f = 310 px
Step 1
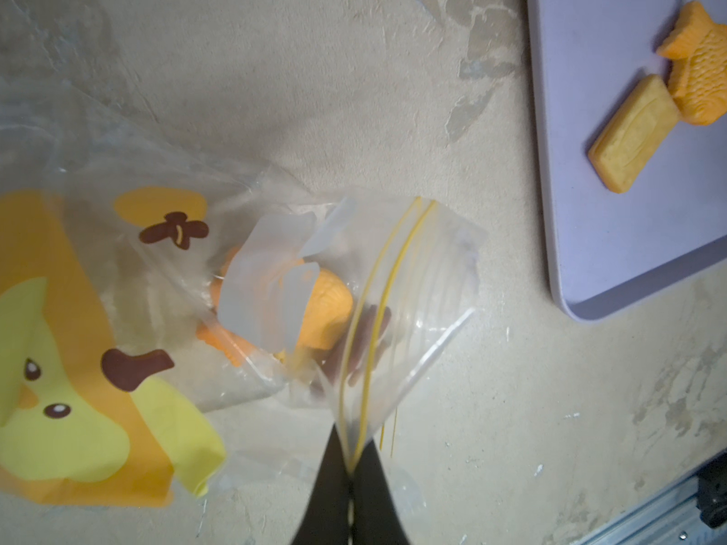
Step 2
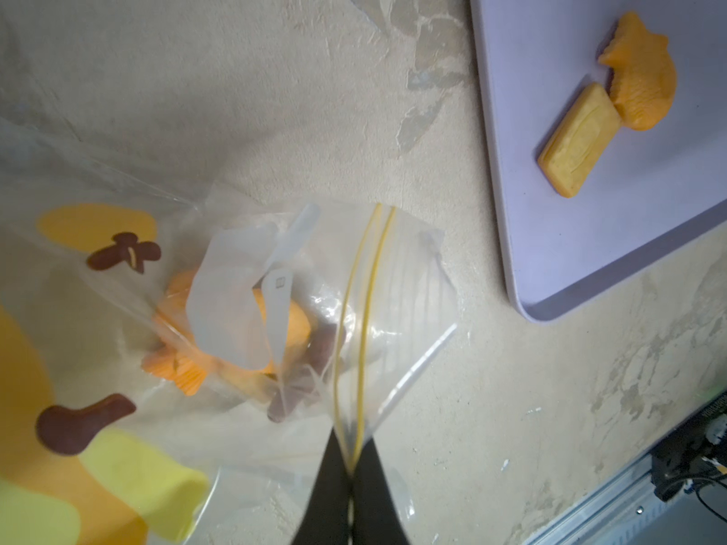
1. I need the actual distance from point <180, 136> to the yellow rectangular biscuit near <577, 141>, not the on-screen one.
The straight-line distance between point <180, 136> and the yellow rectangular biscuit near <577, 141> is 0.218 m.
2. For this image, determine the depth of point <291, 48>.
Point <291, 48> is at a depth of 0.131 m.
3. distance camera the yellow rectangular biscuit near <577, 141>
The distance from the camera to the yellow rectangular biscuit near <577, 141> is 0.188 m.
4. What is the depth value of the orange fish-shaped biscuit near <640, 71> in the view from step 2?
The picture puts the orange fish-shaped biscuit near <640, 71> in the view from step 2 at a depth of 0.186 m.
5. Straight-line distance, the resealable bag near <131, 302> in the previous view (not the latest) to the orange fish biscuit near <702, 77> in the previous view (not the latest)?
The estimated distance from the orange fish biscuit near <702, 77> in the previous view (not the latest) to the resealable bag near <131, 302> in the previous view (not the latest) is 0.328 m.
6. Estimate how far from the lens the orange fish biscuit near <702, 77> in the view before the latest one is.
The orange fish biscuit near <702, 77> in the view before the latest one lies at roughly 0.181 m from the camera.
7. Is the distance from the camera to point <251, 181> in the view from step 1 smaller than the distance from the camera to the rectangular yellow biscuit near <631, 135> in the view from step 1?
yes
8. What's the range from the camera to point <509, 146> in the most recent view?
Point <509, 146> in the most recent view sits 0.180 m from the camera.
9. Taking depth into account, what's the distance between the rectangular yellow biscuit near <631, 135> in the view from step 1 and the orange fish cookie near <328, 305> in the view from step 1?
The orange fish cookie near <328, 305> in the view from step 1 lies at a distance from the rectangular yellow biscuit near <631, 135> in the view from step 1 of about 0.205 m.
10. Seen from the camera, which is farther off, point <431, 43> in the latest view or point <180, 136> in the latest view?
Depth comparison of point <431, 43> in the latest view and point <180, 136> in the latest view: the farther is point <431, 43> in the latest view.
